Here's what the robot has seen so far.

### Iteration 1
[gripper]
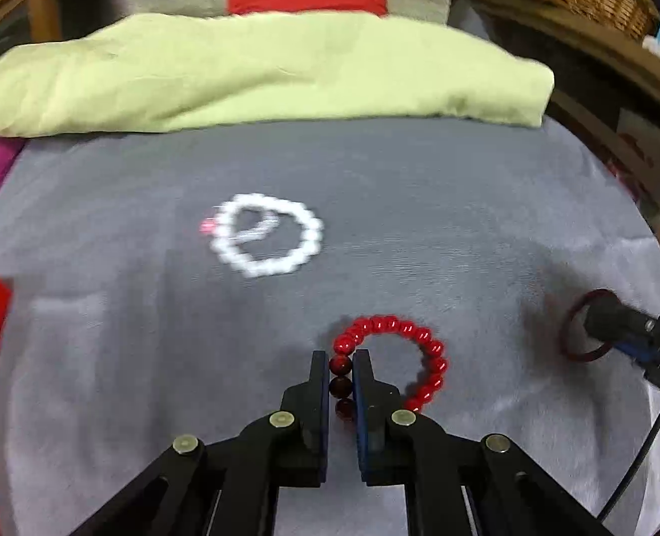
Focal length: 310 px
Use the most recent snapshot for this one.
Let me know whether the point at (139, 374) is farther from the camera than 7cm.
yes

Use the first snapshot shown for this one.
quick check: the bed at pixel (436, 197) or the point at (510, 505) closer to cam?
point at (510, 505)


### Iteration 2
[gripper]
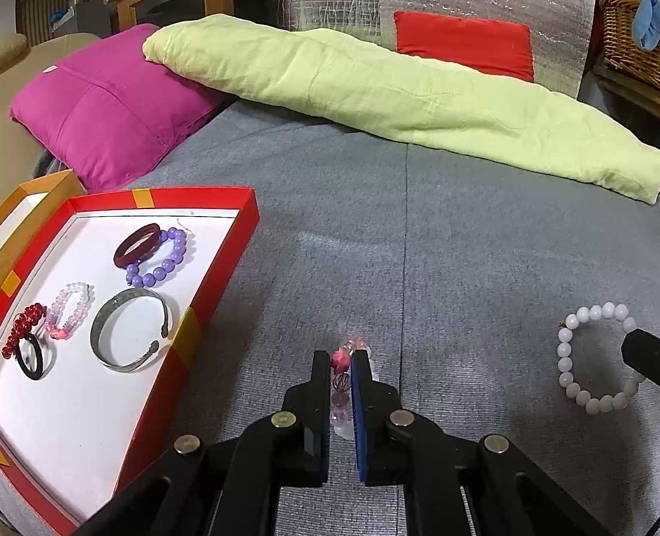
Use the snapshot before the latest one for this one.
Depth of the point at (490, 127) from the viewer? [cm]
34.0

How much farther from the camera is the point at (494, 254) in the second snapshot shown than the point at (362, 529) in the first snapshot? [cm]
12.7

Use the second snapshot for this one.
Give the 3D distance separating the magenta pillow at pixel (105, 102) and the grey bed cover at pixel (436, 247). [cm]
46.4

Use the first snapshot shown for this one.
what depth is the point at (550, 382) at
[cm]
13.9

